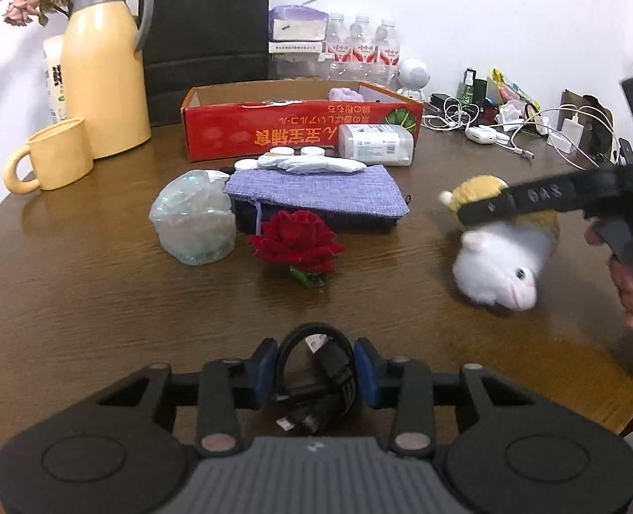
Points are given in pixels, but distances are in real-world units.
The distance separating the point at (x=467, y=439) and the point at (x=419, y=98) is roughly 83.4 cm.
In this image, the depth of the point at (x=268, y=129) is roughly 36.9 cm.
In terms of distance to the camera, between the point at (x=467, y=439) and the point at (x=563, y=136) the larger belongs to the point at (x=563, y=136).
The distance from the camera to the point at (x=419, y=98) comes out to 73.3 cm.
From where the picture was taken, the point at (x=373, y=3) is about 60.5 cm away.
By my estimate, the point at (x=181, y=192) is 20.6 cm from the camera.
